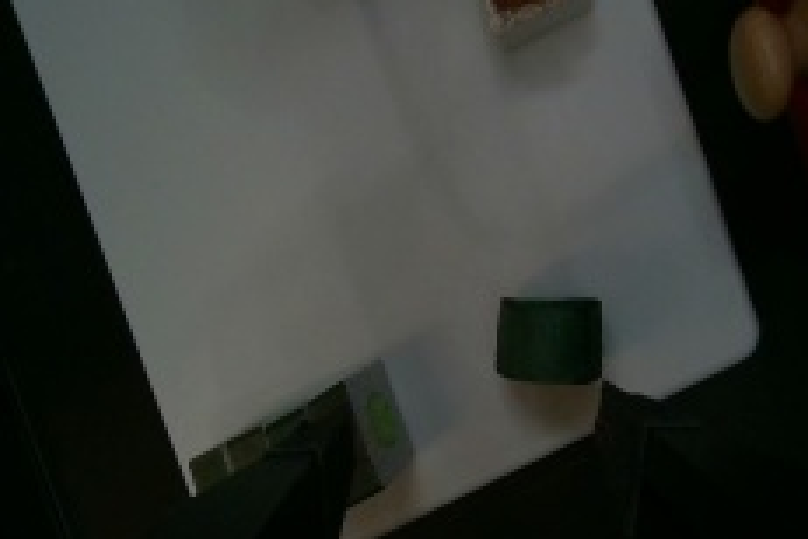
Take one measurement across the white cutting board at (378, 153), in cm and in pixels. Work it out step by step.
True size ≈ 27.1 cm
Endpoints: (104, 253), (667, 50)
Size in the image = √((667 − 104)² + (253 − 50)²) = 598 px
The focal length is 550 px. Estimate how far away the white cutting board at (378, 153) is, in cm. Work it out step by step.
Depth = focal length × true size ÷ size in the image = 550 × 27.1 ÷ 598 = 24.9 cm
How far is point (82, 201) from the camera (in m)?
0.283
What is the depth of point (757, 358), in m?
0.204
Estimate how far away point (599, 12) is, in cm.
20.4
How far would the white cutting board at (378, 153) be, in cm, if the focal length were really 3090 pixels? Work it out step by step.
Depth = focal length × true size ÷ size in the image = 3090 × 27.1 ÷ 598 = 140.0 cm
